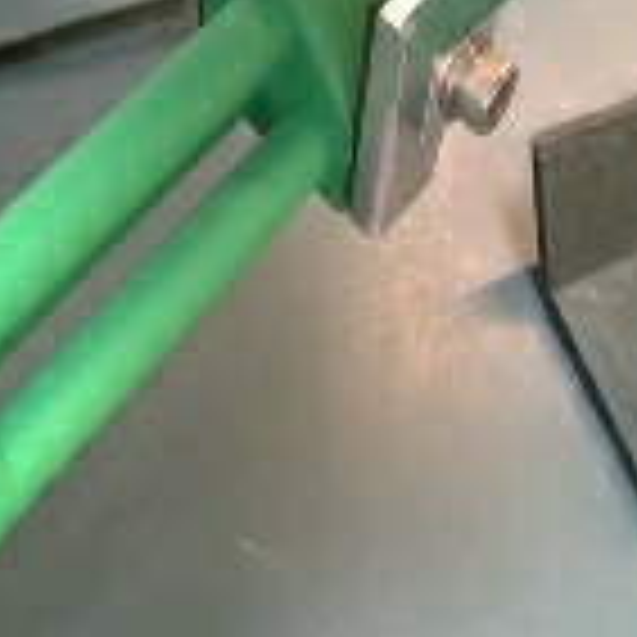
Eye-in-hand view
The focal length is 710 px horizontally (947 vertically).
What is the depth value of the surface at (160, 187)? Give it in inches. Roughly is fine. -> 5 inches
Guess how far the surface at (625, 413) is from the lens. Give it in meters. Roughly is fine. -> 0.23 meters
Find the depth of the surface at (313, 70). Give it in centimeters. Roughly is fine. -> 14 centimeters
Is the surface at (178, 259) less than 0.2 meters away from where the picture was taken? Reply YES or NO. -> YES
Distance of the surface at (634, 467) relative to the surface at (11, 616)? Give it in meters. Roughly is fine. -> 0.19 meters
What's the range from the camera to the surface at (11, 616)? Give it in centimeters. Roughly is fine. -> 20 centimeters
